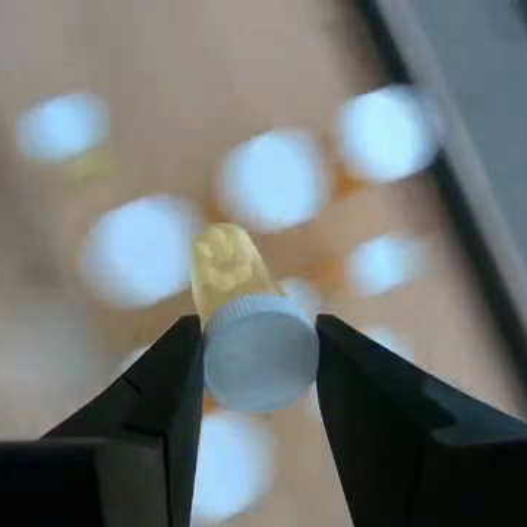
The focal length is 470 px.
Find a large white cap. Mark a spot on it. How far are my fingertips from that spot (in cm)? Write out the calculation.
Where the fingertips would meet: at (273, 343), depth ≈ 10.9 cm
Large white cap: at (261, 337), depth ≈ 9.5 cm
Ahead = object depth - fingertip depth = 9.5 - 10.9 = -1.4 cm
Right of the fingertips ≈ -0.4 cm
Down from the fingertips ≈ -0.3 cm
Straight-line distance = sqrt(ahead^2 + right^2 + down^2) = sqrt((-1.4)^2 + (-0.4)^2 + (-0.3)^2) = 1.5 cm
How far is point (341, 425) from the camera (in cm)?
8.6
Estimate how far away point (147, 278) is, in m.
0.201
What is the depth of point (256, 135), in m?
0.284
